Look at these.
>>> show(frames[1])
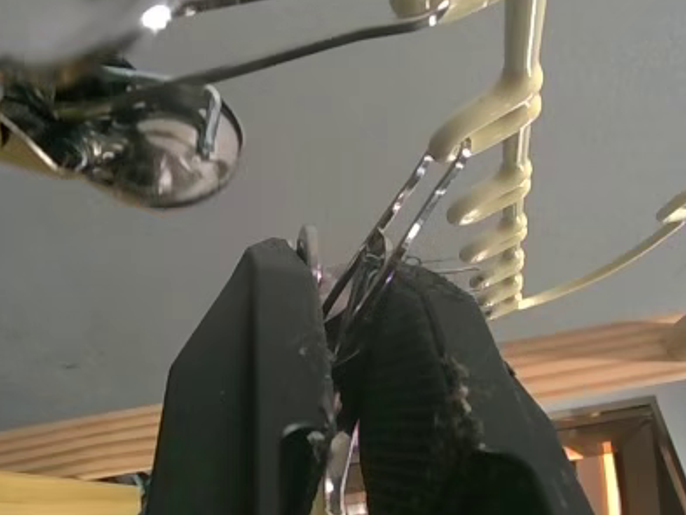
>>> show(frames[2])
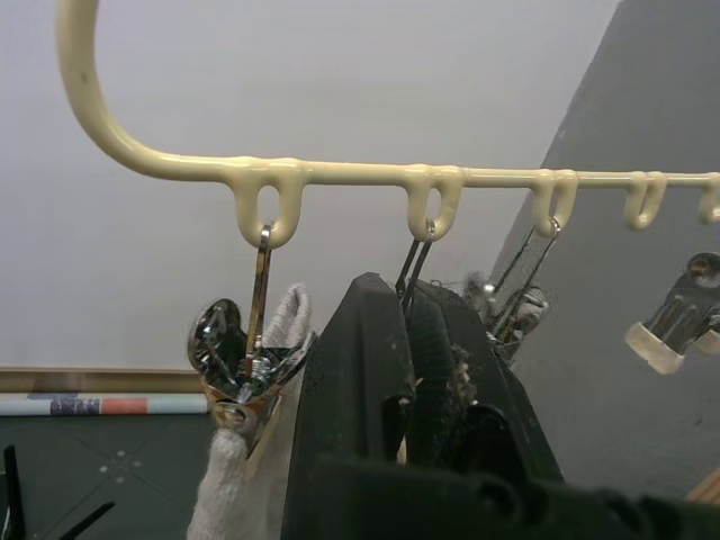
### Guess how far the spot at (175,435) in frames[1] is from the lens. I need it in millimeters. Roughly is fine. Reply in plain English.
Depth: 67 mm.

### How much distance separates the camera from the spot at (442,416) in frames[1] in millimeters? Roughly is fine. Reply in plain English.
69 mm, roughly.

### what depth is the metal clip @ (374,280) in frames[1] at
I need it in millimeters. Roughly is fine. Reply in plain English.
The metal clip @ (374,280) in frames[1] sits about 91 mm away.

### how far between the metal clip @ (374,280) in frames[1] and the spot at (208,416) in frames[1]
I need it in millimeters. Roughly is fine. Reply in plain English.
Straight line: 32 mm.

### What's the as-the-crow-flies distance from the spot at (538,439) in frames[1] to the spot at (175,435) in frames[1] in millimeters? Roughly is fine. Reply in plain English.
Around 35 mm.

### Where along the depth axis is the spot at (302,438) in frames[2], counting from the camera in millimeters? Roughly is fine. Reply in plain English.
I'd estimate 66 mm.

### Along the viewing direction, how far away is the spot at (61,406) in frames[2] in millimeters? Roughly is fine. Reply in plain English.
Close to 924 mm.

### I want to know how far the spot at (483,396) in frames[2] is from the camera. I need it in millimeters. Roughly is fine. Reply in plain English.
Somewhere near 65 mm.

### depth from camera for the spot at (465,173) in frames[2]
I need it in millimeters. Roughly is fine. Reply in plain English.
130 mm, roughly.

